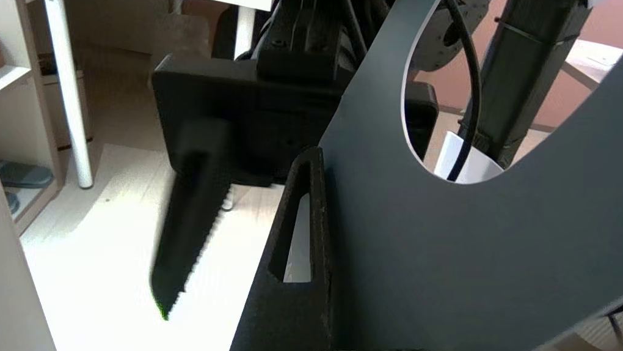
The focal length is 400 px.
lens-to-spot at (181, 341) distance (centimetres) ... 99.3
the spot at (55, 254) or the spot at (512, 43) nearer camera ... spot at (512, 43)
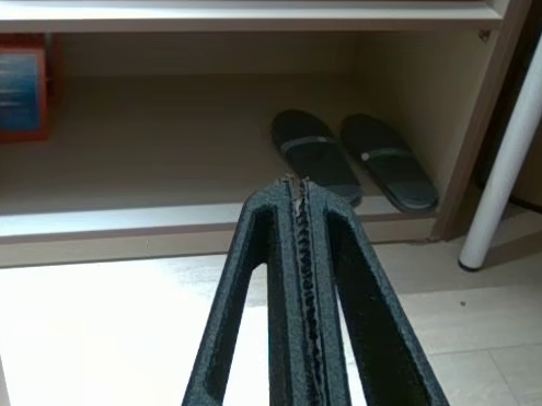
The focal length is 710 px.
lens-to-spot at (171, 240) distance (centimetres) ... 116.5
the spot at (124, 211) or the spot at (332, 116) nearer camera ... spot at (124, 211)
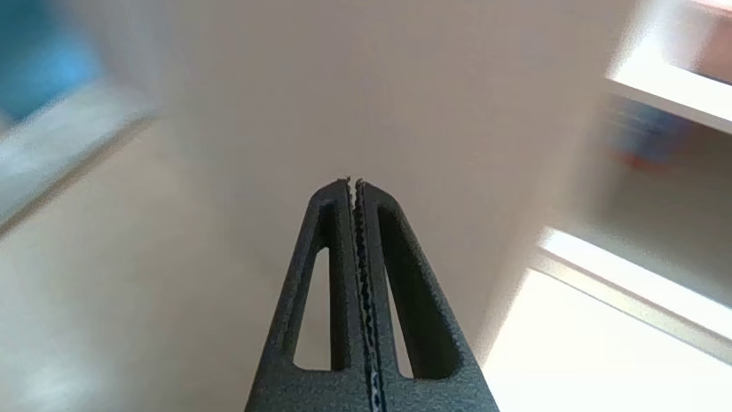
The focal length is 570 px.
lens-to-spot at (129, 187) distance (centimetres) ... 119.0
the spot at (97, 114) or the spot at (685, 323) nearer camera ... spot at (685, 323)
